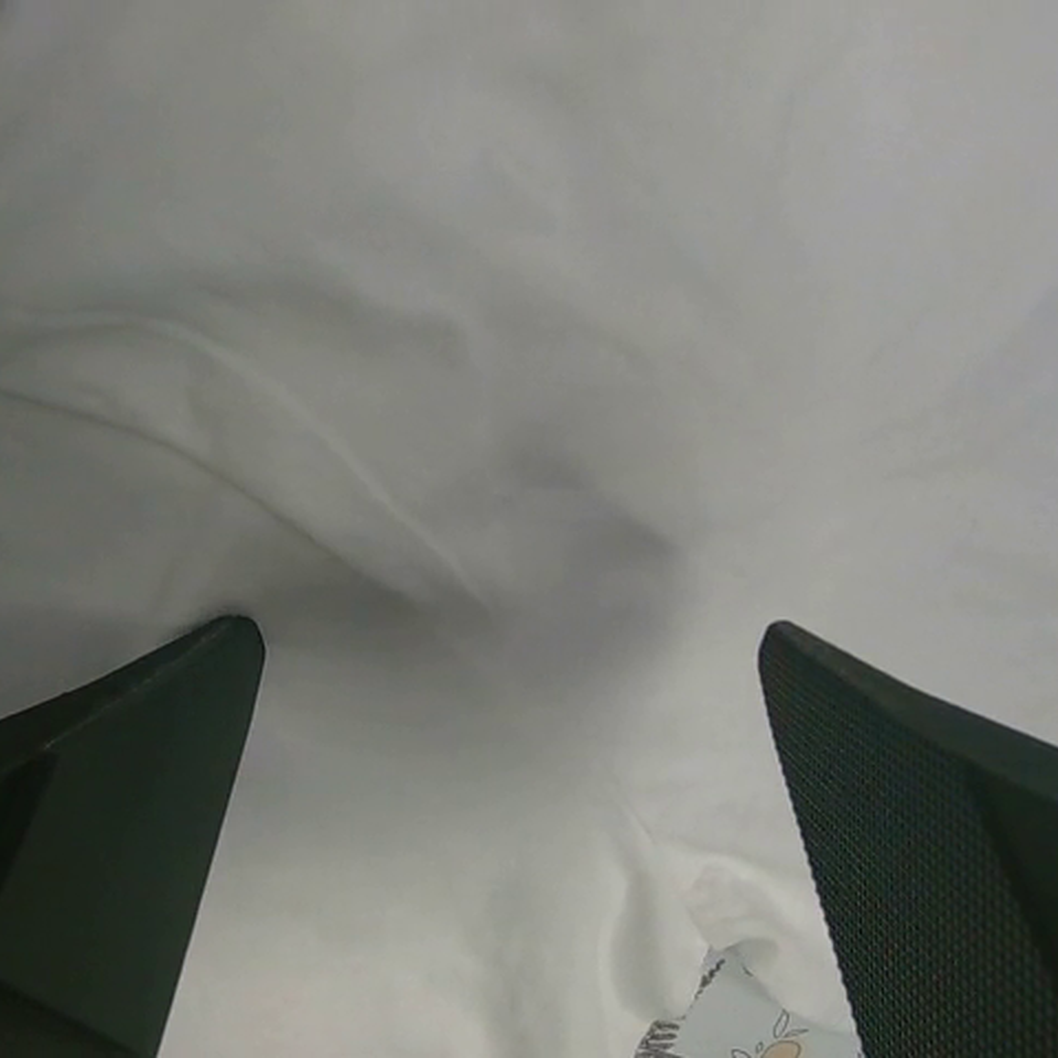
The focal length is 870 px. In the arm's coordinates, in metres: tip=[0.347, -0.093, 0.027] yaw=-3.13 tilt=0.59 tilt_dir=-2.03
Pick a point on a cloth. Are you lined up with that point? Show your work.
Cloth: pixel (519, 351)
Going straight down, the gripper lands at: (480, 607)
Error right in the image ≈ 0.007 m
Error up in the image ≈ 0.048 m
Image right, in the arm's axes = (cos(yaw), sin(yaw)) = (cos(-3.13), sin(-3.13)) = (-1.000, -0.012)
Image up, in the arm's axes = (-sin(yaw), cos(yaw)) = (0.012, -1.000)
Move = error right × image right + error up × image up = 0.007 × (-1.000, -0.012) + 0.048 × (0.012, -1.000) = (-0.006, -0.048) m
Target = tip + move = (0.347, -0.093) + (-0.006, -0.048) = (0.341, -0.141) m
Distance to move = √((-0.006)² + (-0.048)²) = 0.048 m
Lined up (within 0.02 m)? 0.048 ≥ 0.02, so no
